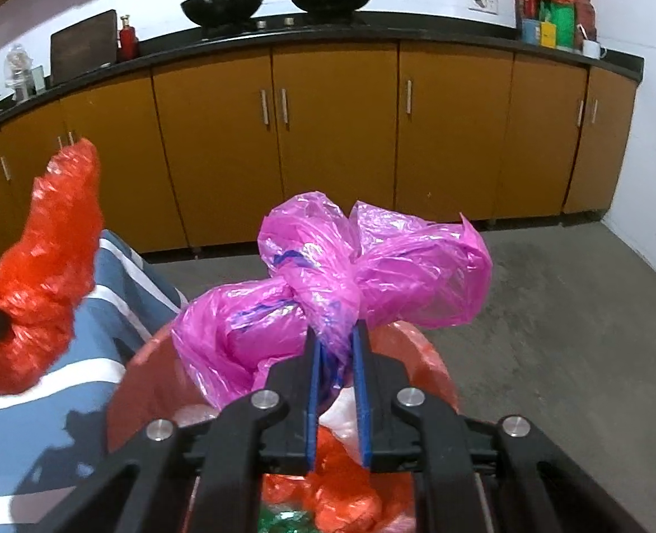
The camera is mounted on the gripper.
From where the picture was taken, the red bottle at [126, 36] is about 1.07 m away.
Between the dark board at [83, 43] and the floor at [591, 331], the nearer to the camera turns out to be the floor.
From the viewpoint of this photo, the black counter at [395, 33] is 0.82 m away.
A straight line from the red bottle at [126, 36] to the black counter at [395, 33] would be 1.18 m long.
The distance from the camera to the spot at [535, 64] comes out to 0.87 m.
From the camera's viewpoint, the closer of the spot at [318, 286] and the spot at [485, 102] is the spot at [318, 286].
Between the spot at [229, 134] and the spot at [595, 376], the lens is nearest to the spot at [595, 376].
